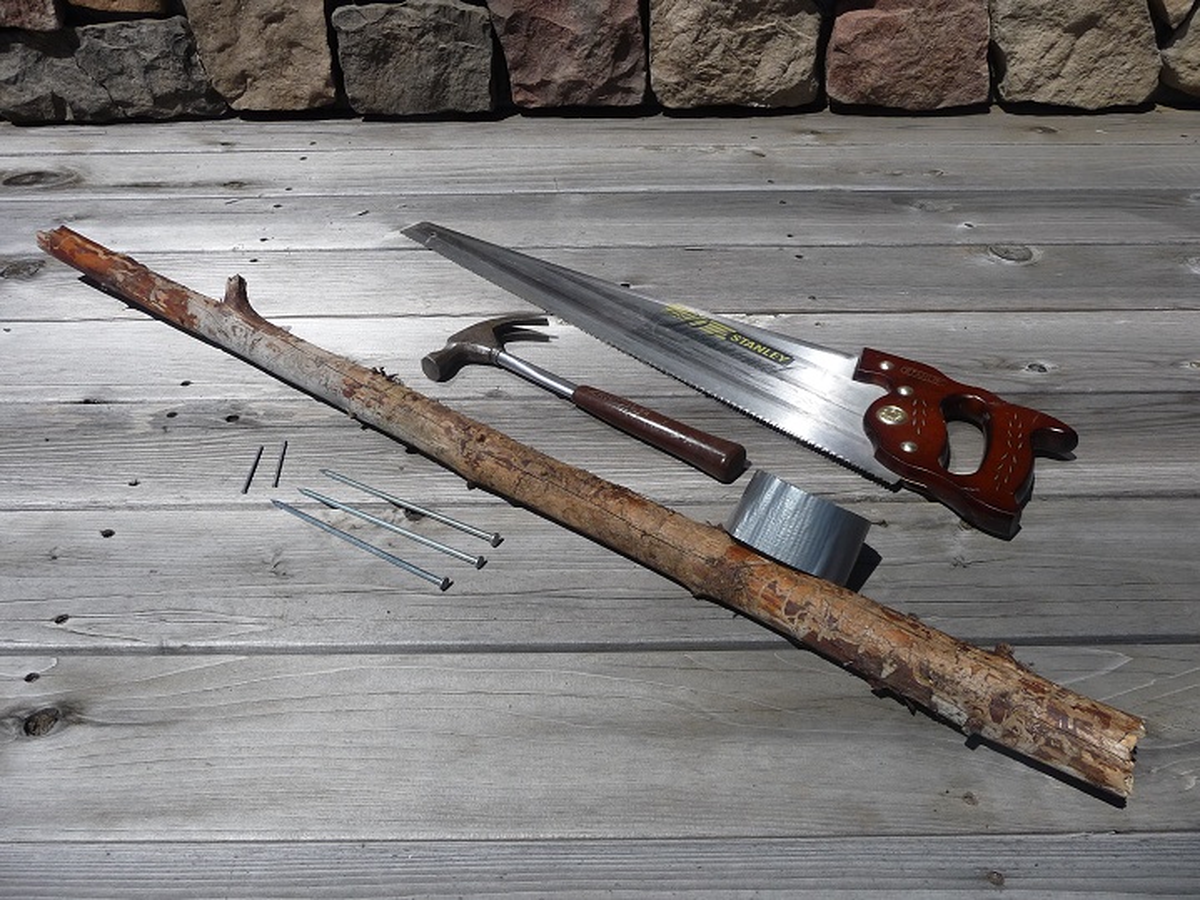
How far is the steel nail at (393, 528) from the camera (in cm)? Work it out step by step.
Edges: (303, 494), (484, 565)
Actual size: about 15.2 cm
Apparent size = sqrt((484 - 303)^2 + (565 - 494)^2) = 194 px
Focal length: about 970 px
Depth = focal length * actual size / apparent size = 970 * 15.2 / 194 = 76.0 cm
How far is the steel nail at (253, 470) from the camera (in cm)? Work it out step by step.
Edges: (262, 446), (243, 494)
Actual size: about 4.3 cm
Apparent size = sqrt((262 - 243)^2 + (494 - 446)^2) = 52 px
Depth = focal length * actual size / apparent size = 970 * 4.3 / 52 = 80.2 cm
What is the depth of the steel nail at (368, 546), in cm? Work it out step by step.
Edges: (275, 500), (450, 587)
Actual size: about 15.0 cm
Apparent size = sqrt((450 - 275)^2 + (587 - 500)^2) = 195 px
Depth = focal length * actual size / apparent size = 970 * 15.0 / 195 = 74.6 cm
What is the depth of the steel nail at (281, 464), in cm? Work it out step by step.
Edges: (286, 440), (274, 488)
Actual size: about 4.1 cm
Apparent size = sqrt((286 - 274)^2 + (488 - 440)^2) = 49 px
Depth = focal length * actual size / apparent size = 970 * 4.1 / 49 = 81.2 cm
